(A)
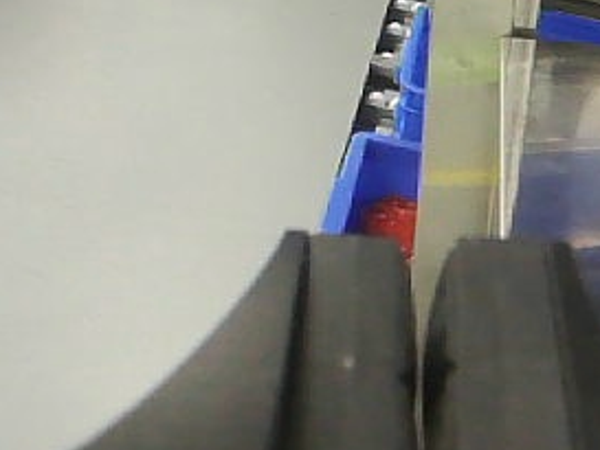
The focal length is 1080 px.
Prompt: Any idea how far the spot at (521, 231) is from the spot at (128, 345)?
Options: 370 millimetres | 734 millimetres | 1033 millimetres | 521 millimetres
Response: 1033 millimetres

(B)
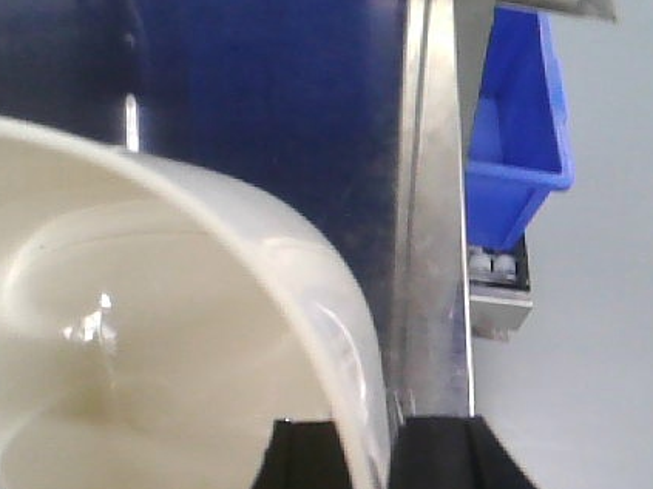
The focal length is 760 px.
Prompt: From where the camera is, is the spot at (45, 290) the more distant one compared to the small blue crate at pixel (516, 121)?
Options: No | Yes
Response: No

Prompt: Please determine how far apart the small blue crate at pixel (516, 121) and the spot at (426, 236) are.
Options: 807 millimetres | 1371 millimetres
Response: 807 millimetres

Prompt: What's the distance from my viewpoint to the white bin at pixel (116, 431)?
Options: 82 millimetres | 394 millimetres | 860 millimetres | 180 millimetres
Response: 180 millimetres

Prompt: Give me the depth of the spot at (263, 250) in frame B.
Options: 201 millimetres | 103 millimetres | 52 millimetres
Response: 103 millimetres

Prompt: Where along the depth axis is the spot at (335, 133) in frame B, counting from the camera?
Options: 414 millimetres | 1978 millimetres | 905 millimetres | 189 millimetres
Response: 414 millimetres

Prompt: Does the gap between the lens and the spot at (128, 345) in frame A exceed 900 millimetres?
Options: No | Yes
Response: Yes

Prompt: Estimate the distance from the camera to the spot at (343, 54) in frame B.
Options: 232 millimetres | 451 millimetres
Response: 451 millimetres

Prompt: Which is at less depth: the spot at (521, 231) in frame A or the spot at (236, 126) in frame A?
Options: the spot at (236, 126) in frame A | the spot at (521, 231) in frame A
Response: the spot at (521, 231) in frame A

